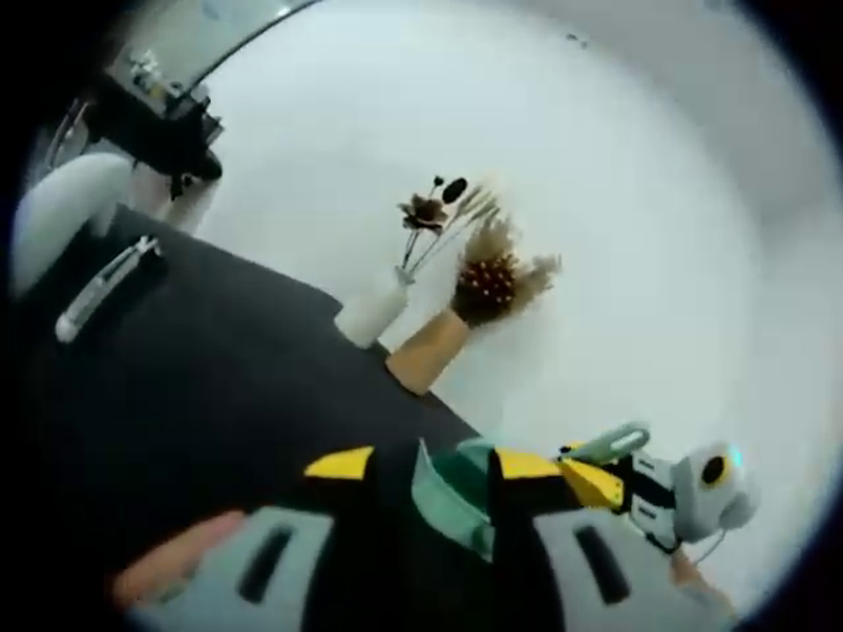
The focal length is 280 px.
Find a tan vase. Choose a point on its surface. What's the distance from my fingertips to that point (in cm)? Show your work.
Where the fingertips would meet: pixel (429, 425), depth ≈ 12.4 cm
Tan vase: pixel (419, 361), depth ≈ 42.9 cm
Forward = object depth - fingertip depth = 42.9 - 12.4 = 30.5 cm
Right of the fingertips ≈ -2.1 cm
Down from the fingertips ≈ 1.6 cm
Straight-line distance = √(forward² + right² + down²) = √(30.5² + (-2.1)² + 1.6²) = 30.6 cm
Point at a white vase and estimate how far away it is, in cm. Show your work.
Location: (373, 310)
Edges: (363, 292), (393, 320)
Size in the image = √((393 - 363)² + (320 - 292)²) = 41 px
Physical size ≈ 6.4 cm
Depth = focal length · physical size / size in the image = 280 · 6.4 / 41 = 43.7 cm
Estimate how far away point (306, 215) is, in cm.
60.9
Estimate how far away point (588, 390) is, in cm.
56.2
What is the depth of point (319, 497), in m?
0.067
